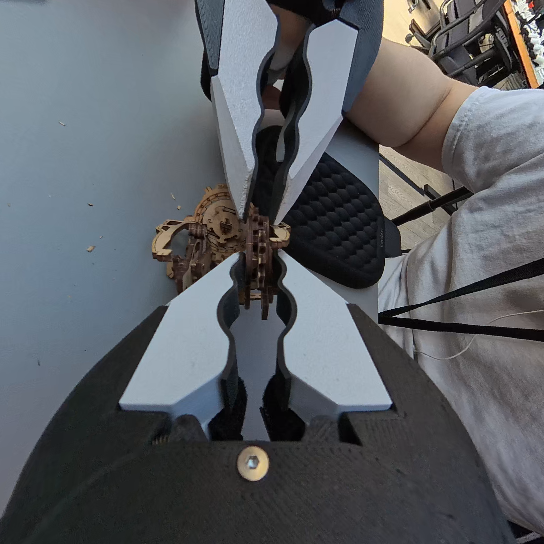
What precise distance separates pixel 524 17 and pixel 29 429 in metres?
3.387

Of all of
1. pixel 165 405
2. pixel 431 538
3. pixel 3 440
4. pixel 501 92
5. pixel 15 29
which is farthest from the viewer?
pixel 501 92

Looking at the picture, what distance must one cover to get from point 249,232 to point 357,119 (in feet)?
1.002

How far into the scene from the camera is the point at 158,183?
0.185 meters

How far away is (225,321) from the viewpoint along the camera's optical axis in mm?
98

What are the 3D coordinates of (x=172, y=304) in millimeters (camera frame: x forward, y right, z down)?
(94, -36, 12)

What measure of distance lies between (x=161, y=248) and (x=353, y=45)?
139 mm

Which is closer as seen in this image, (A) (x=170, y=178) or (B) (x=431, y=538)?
(B) (x=431, y=538)

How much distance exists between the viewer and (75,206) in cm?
15.1

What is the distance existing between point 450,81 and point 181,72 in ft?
1.101

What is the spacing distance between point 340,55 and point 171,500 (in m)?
0.179

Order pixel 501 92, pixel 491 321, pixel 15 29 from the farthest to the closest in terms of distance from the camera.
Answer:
pixel 501 92 > pixel 491 321 > pixel 15 29

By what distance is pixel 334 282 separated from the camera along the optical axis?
26.9 cm

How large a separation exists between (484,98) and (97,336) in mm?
464

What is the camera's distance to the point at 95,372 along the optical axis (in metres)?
0.069

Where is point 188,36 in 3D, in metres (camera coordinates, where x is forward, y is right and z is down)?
(0.233, -0.074, -0.204)

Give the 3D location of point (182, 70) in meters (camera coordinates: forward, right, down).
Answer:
(0.220, -0.075, -0.165)

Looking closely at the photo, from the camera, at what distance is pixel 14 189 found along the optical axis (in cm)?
13.6

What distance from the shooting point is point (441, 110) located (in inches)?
13.85

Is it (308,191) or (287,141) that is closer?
(287,141)

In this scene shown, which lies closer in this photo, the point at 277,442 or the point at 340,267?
the point at 277,442

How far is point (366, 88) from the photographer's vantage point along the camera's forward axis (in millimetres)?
314

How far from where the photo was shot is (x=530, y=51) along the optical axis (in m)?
1.985
